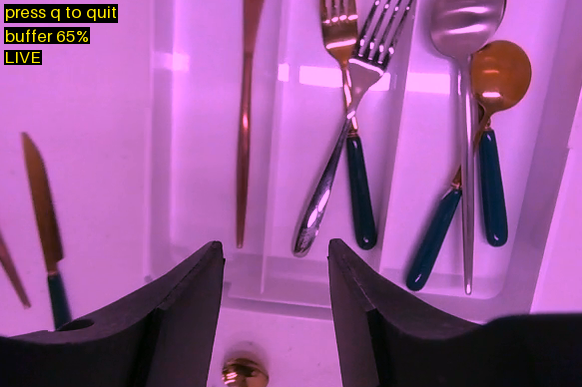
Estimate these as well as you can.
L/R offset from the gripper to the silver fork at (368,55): 2.3 in to the right
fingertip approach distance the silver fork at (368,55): 6.4 in
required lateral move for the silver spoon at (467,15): right
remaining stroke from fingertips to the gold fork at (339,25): 6.8 in
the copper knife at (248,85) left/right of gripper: left
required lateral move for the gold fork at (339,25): right
